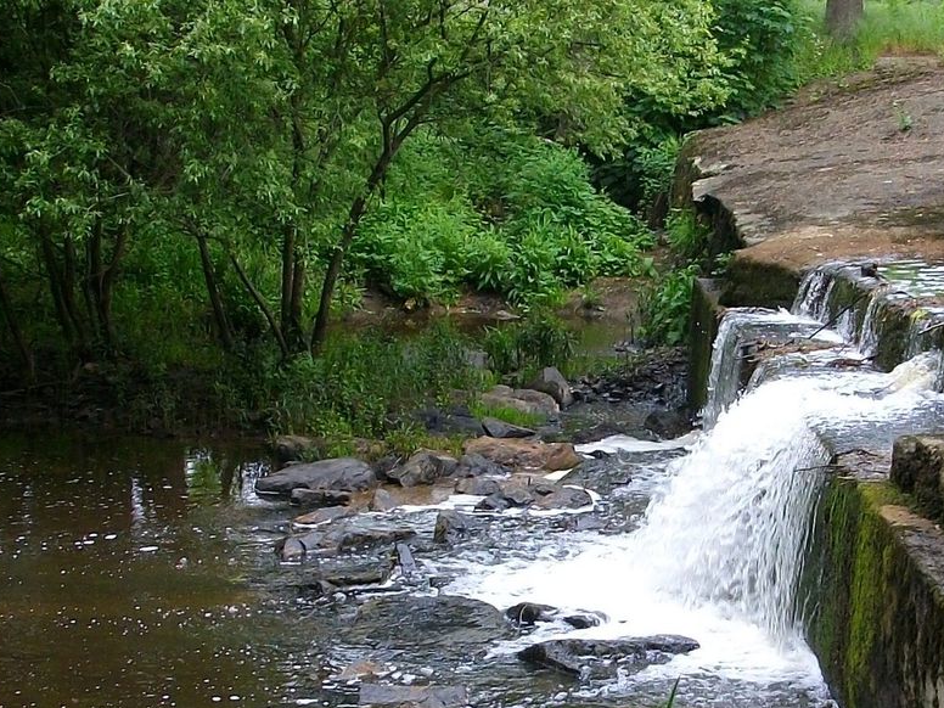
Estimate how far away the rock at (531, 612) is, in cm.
724.6
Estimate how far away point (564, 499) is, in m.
9.430
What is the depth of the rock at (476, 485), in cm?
975.8
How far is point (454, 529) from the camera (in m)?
8.781
